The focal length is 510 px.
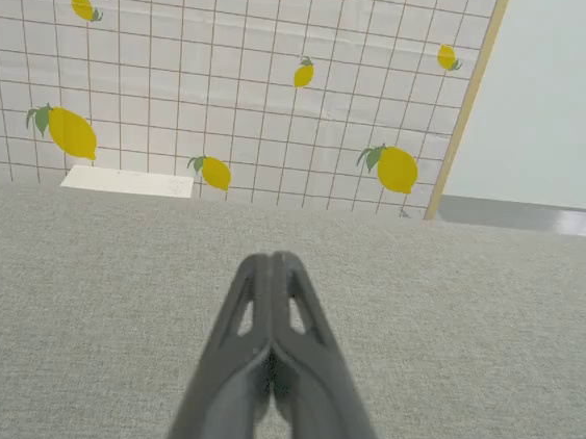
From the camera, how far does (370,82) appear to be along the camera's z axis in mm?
887

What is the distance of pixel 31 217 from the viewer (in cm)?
35.9

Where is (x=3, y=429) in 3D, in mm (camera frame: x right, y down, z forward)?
(-125, 91, 206)

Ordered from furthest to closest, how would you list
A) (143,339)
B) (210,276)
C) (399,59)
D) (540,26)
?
1. (540,26)
2. (399,59)
3. (210,276)
4. (143,339)

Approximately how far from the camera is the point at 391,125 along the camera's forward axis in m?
0.928

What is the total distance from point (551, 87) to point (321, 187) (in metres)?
0.547

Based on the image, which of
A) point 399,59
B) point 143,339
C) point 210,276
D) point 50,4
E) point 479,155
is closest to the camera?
point 143,339

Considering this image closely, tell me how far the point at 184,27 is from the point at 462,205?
765 millimetres

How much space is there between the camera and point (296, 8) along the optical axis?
815 mm

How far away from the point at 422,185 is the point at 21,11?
0.754 m

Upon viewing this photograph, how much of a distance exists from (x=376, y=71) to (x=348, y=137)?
12.3 centimetres

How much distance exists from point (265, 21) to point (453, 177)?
0.597 metres

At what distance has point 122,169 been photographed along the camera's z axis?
0.919 m

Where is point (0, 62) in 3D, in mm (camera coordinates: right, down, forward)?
(-483, -260, 801)

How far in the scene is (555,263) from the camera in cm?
42.0

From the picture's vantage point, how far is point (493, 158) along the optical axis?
46.60 inches

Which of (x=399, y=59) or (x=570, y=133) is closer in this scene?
(x=399, y=59)

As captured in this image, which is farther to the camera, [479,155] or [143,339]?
[479,155]

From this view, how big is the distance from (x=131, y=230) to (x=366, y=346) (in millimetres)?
187

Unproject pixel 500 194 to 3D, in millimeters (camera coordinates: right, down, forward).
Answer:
(480, -60, 1232)

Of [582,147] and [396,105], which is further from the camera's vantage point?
[582,147]

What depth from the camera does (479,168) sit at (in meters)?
1.191

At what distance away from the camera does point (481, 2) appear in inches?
33.11
